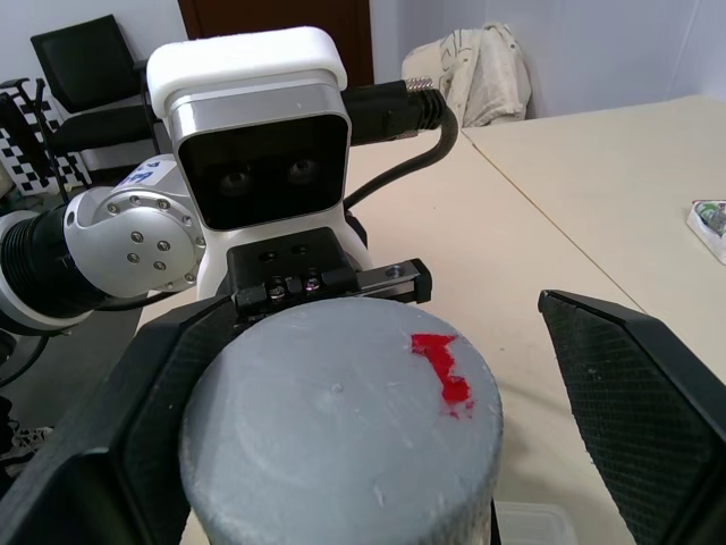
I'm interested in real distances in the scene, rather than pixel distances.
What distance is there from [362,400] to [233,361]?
22 mm

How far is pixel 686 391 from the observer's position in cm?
6.0

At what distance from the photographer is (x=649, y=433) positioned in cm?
6.6

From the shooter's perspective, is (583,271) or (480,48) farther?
(480,48)

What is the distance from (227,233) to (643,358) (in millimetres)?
113

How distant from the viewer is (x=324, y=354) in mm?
71

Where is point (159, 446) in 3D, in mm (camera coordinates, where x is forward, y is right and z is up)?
(62, -28, -25)

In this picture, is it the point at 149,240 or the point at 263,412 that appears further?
the point at 149,240

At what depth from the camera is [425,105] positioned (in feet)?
0.44

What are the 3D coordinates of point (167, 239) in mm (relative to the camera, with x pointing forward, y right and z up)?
(206, -89, 14)

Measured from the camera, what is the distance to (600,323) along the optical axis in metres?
0.08

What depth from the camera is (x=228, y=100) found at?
0.333ft

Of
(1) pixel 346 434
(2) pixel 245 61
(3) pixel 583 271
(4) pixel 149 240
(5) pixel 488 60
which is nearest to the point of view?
(1) pixel 346 434

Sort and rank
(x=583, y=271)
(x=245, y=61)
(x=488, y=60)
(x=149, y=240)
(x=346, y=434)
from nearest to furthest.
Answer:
(x=346, y=434) → (x=245, y=61) → (x=149, y=240) → (x=583, y=271) → (x=488, y=60)

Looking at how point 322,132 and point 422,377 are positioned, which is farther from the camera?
point 322,132

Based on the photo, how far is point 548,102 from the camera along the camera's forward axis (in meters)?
1.06

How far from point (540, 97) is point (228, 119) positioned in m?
1.16

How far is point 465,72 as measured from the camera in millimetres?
1163

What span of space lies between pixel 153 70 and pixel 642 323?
0.369 feet

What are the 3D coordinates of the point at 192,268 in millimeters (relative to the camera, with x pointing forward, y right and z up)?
(218, -81, 0)

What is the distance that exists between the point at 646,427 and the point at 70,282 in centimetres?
23.7

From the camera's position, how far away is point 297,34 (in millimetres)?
107
